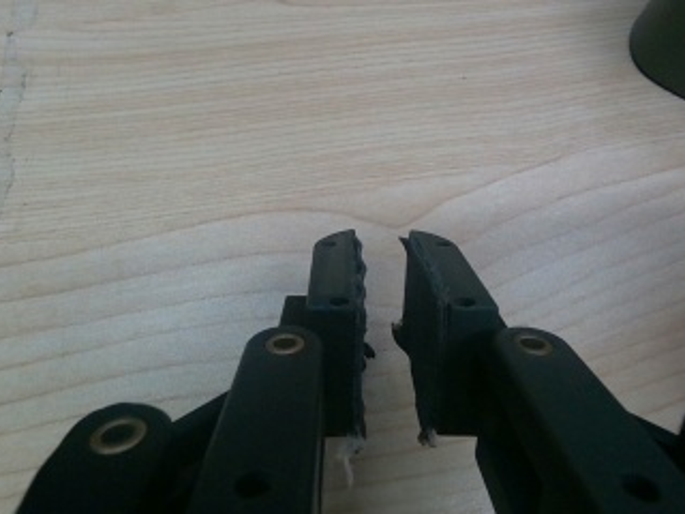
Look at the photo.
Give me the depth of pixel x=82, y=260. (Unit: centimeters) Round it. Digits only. 13
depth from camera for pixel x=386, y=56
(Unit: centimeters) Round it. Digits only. 17
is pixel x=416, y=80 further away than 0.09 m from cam Yep.
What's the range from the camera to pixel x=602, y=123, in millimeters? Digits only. 155
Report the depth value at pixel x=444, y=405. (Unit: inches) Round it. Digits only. 3
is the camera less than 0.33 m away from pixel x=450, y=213 Yep.
